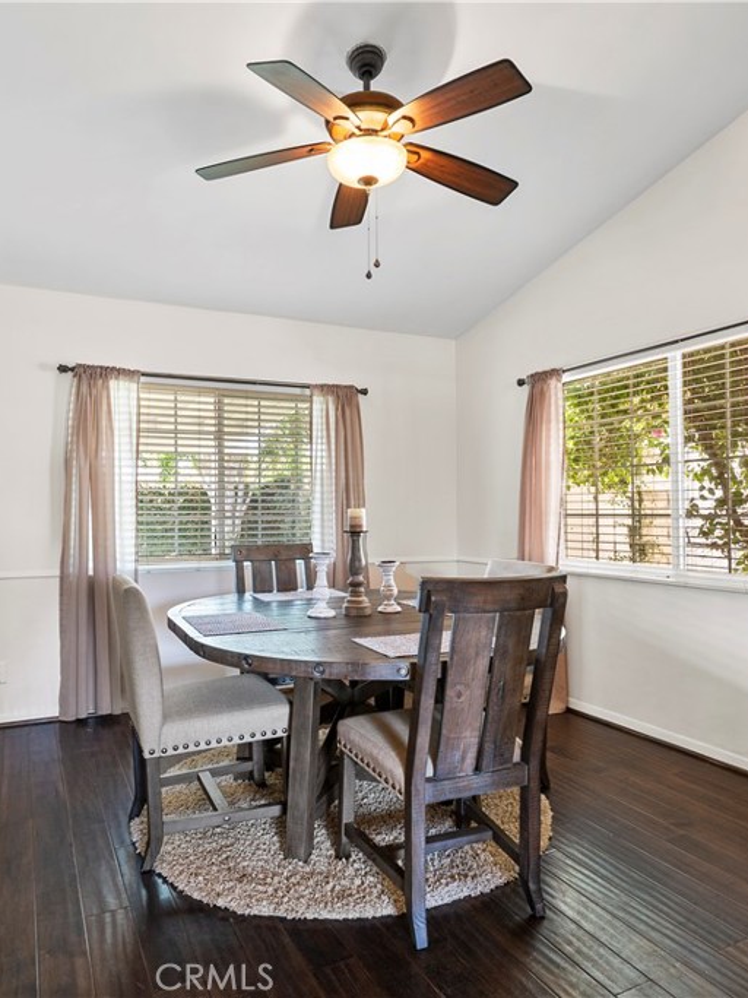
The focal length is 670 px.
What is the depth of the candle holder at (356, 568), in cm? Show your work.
Opposite edges: (358, 531), (357, 616)
Actual size ≈ 36.1 cm
Size in the image = √((358 − 357)² + (616 − 531)²) = 85 px
Depth = focal length × actual size ÷ size in the image = 670 × 36.1 ÷ 85 = 284.6 cm
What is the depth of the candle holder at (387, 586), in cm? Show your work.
Opposite edges: (389, 559), (389, 613)
Actual size ≈ 23.7 cm
Size in the image = 613 − 559 = 54 px
Depth = focal length × actual size ÷ size in the image = 670 × 23.7 ÷ 54 = 294.1 cm
